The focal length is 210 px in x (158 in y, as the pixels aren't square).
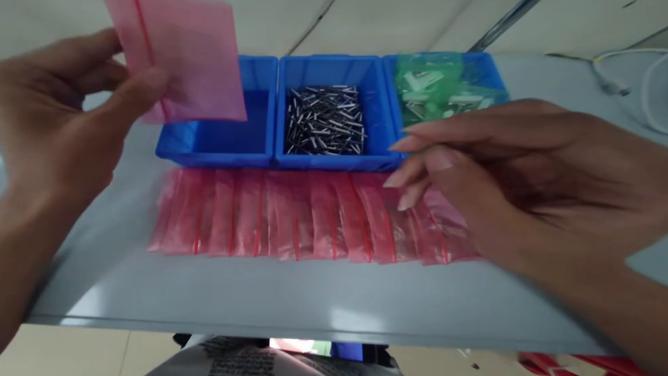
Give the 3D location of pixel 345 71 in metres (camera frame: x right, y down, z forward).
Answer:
(0.012, -0.162, 0.228)

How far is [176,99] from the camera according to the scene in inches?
4.83

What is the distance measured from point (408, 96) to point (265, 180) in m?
0.17

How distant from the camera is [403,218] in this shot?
0.687 ft

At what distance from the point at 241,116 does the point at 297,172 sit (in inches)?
3.36

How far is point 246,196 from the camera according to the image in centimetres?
17.9

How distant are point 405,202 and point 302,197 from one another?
0.265ft

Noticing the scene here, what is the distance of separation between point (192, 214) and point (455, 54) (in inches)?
12.15

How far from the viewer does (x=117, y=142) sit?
96 mm

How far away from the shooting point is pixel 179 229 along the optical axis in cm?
15.8

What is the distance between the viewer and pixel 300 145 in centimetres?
20.8

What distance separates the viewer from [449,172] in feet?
0.41

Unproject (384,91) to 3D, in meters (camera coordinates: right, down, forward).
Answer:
(0.043, -0.115, 0.207)

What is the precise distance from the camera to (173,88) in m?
0.12

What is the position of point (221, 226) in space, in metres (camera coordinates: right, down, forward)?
(-0.095, 0.045, 0.167)

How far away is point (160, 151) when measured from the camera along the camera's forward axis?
14.4 centimetres

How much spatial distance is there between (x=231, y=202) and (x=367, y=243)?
12.3 centimetres
